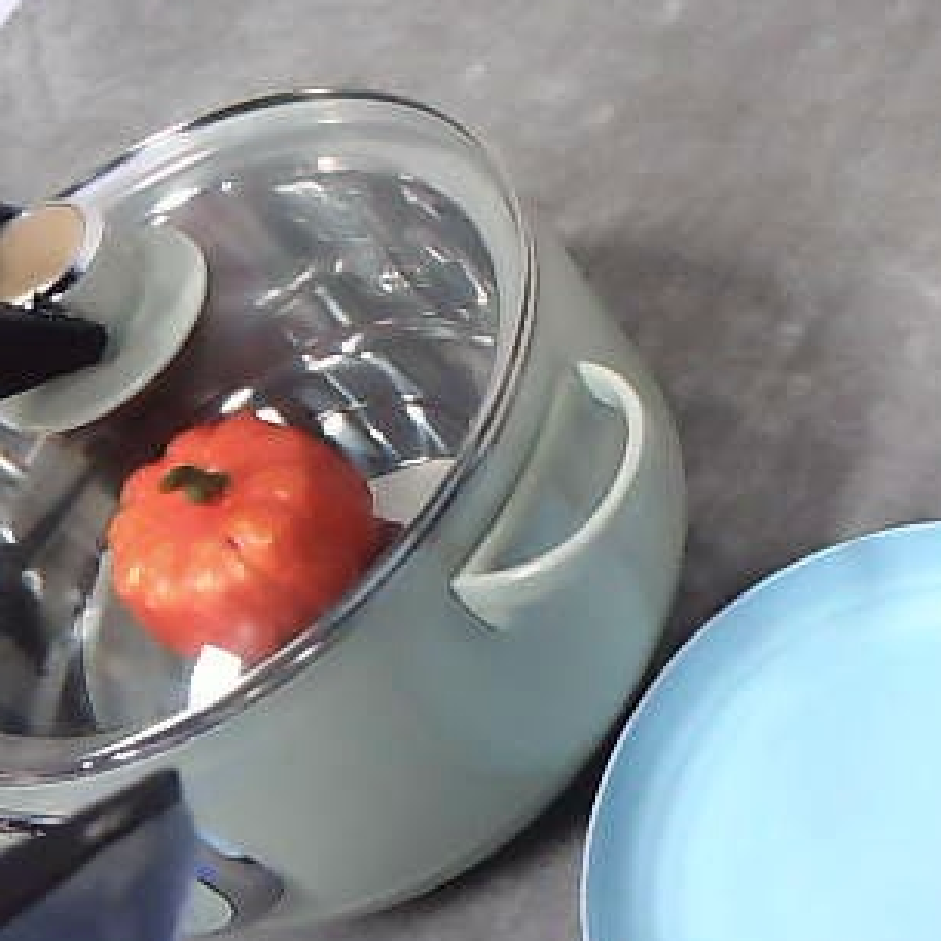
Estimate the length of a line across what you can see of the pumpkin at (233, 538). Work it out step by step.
Physical size: about 7.5 cm
Endpoints: (137, 618), (337, 452)
Size in the image = sqrt((337 - 137)^2 + (618 - 452)^2) = 260 px
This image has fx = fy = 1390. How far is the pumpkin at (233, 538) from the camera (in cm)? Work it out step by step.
Distance from the camera = focal length * physical size / size in the image = 1390 * 7.5 / 260 = 40.1 cm
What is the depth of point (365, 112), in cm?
43.1
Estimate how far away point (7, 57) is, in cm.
85.6
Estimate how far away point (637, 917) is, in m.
0.395
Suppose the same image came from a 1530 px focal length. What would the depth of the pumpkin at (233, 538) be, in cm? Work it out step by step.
Distance from the camera = focal length * physical size / size in the image = 1530 * 7.5 / 260 = 44.1 cm
